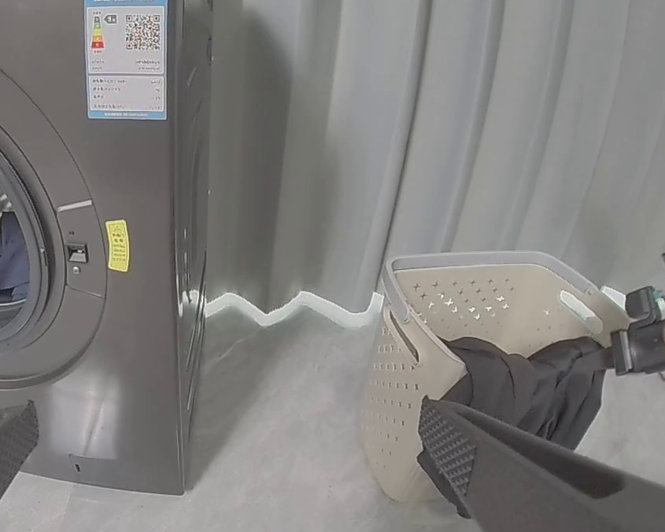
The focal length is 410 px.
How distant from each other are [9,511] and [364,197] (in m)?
0.94

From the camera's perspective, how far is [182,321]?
43.2 cm

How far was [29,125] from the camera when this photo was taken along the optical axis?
0.27 m

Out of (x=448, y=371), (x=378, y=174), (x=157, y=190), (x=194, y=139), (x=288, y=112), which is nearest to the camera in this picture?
(x=157, y=190)

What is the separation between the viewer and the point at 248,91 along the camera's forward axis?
801 millimetres

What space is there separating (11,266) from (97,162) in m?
0.33

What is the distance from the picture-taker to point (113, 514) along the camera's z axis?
546 mm

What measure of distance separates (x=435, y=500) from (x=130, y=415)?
21.16 inches

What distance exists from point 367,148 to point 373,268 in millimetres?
310

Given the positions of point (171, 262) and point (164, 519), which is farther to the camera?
point (164, 519)

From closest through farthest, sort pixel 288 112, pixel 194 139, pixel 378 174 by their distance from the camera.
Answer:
pixel 194 139 < pixel 288 112 < pixel 378 174

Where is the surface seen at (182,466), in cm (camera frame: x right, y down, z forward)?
(-20.1, 30.0, 54.7)

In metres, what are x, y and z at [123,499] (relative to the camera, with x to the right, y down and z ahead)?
(-0.314, 0.398, 0.572)

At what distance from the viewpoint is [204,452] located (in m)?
0.69

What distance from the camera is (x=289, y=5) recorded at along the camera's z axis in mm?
689

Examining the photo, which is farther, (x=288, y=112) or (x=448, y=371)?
(x=288, y=112)

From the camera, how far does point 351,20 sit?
0.79 meters

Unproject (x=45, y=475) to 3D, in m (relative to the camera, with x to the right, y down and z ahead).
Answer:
(-0.442, 0.370, 0.534)

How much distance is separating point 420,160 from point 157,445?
32.37 inches

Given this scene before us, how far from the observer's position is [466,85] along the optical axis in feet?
2.84

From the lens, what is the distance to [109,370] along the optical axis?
0.42m

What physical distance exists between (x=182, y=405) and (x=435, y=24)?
0.90 metres

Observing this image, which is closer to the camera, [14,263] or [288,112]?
[14,263]
